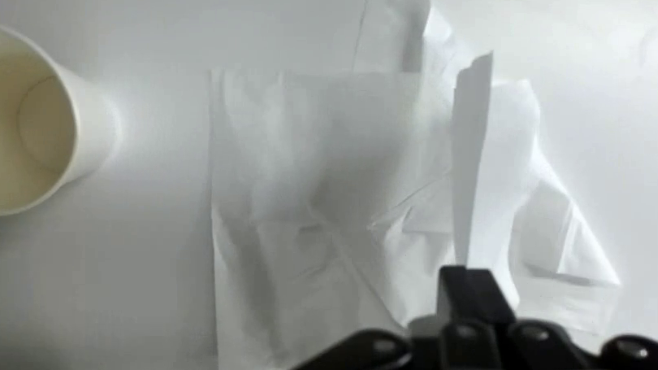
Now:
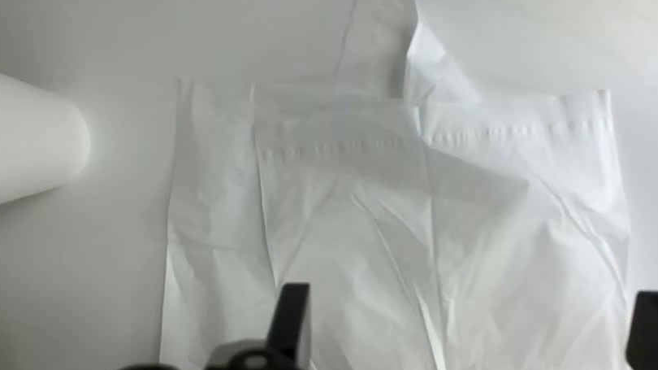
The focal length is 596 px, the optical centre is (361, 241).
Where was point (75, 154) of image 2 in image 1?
[111, 140]
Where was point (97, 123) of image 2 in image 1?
[130, 109]
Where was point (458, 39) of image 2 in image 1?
[460, 20]
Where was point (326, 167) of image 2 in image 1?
[353, 139]
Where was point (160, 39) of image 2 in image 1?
[188, 27]
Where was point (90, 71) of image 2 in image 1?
[120, 60]
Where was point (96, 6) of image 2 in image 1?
out of view
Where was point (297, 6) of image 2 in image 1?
out of view
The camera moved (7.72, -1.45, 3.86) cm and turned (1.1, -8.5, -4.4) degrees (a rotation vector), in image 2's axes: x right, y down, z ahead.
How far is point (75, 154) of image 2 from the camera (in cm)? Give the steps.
In image 1: (111, 140)
Lens distortion: small
With the camera's turn undone = (111, 140) rotated by (-1.1, 8.5, 4.4) degrees = (218, 142)
Parallax in x = 218 - 75 = 143 px
Pixels from centre = 218 - 361 = -143 px
Depth = (focal length × move right - pixels from centre × move ahead) / parallax = (596 × 7.72 - (-143) × 3.86) / 143 = (4601.12 - (-551.98)) / 143 = 5153.1 / 143 = 36.0 cm
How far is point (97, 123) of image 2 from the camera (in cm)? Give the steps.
In image 1: (130, 109)
Lens distortion: small
With the camera's turn undone = (130, 109) rotated by (-1.1, 8.5, 4.4) degrees = (237, 113)
Parallax in x = 237 - 97 = 140 px
Pixels from centre = 237 - 361 = -124 px
Depth = (focal length × move right - pixels from centre × move ahead) / parallax = (596 × 7.72 - (-124) × 3.86) / 140 = (4601.12 - (-478.64)) / 140 = 5079.76 / 140 = 36.3 cm
